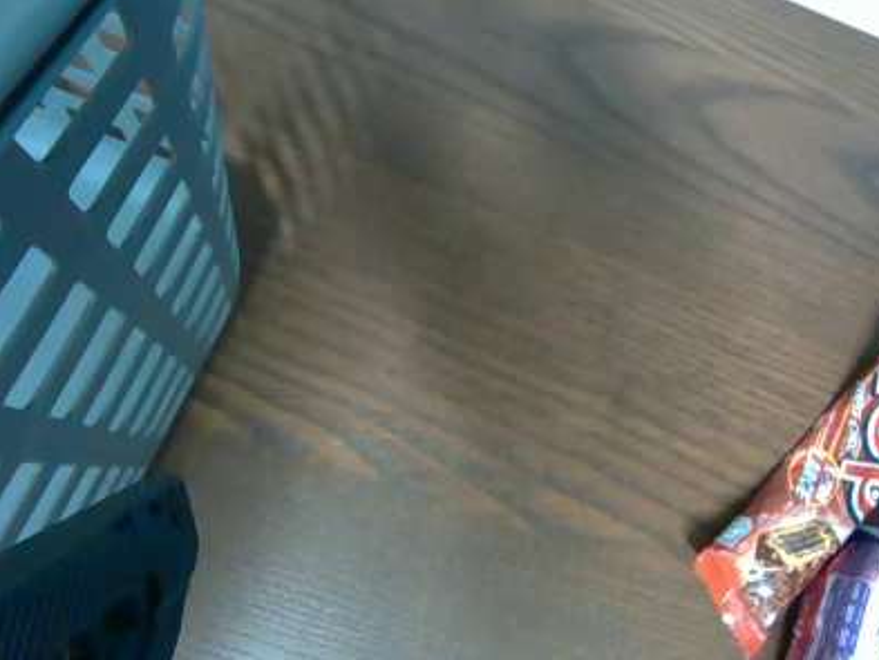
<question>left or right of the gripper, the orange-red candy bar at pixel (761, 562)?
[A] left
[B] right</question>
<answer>[B]</answer>
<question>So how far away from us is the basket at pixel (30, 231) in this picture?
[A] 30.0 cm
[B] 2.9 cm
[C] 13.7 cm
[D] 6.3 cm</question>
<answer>[C]</answer>
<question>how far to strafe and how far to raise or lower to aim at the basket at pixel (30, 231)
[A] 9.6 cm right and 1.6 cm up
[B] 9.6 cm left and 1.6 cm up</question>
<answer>[B]</answer>
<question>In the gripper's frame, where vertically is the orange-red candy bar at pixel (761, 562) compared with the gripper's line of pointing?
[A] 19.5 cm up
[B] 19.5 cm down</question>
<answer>[B]</answer>
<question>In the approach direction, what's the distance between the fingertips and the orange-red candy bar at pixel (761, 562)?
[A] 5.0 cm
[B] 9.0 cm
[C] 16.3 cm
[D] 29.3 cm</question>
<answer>[C]</answer>
